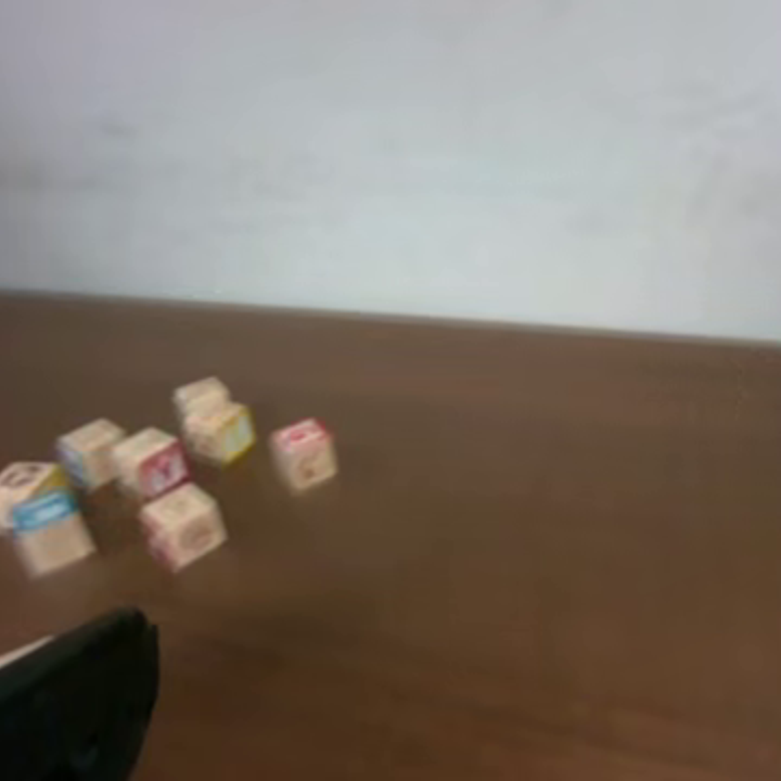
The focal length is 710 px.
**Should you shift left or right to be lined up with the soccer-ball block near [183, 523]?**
left

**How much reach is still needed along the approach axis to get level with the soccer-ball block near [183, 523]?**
about 24.6 cm

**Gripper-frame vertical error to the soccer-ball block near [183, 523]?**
15.6 cm down

